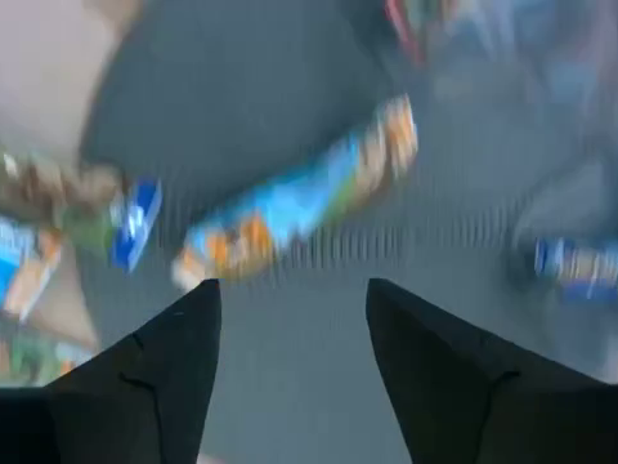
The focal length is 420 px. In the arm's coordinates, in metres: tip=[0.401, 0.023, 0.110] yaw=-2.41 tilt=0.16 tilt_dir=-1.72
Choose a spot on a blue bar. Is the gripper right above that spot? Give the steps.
Blue bar: at (299, 209)
Where the gripper would land: (263, 220)
Error right in the picture: about 0.017 m
Error up in the picture: about 0.004 m
Picture right, in the arm's axes = (cos(yaw), sin(yaw)) = (cos(-2.41), sin(-2.41)) = (-0.744, -0.668)
Picture up, in the arm's axes = (-sin(yaw), cos(yaw)) = (0.668, -0.744)
Move = error right * picture right + error up * picture up = 0.017 * (-0.744, -0.668) + 0.004 * (0.668, -0.744) = (-0.010, -0.014) m
Goal = tip + move = (0.401, 0.023) + (-0.010, -0.014) = (0.391, 0.009) m
Length of the move = sqrt((-0.010)^2 + (-0.014)^2) = 0.017 m
Lined up (within 0.02 m)? 0.017 < 0.02, so yes
